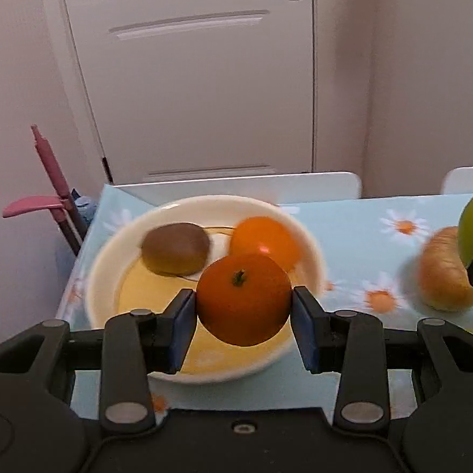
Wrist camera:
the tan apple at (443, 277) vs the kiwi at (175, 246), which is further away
The kiwi is further away.
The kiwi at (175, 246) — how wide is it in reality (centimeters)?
Something like 6.6 centimeters.
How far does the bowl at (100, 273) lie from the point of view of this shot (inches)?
Depth: 13.2 inches.
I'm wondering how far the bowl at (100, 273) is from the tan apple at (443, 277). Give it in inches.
I'd say 11.3 inches.
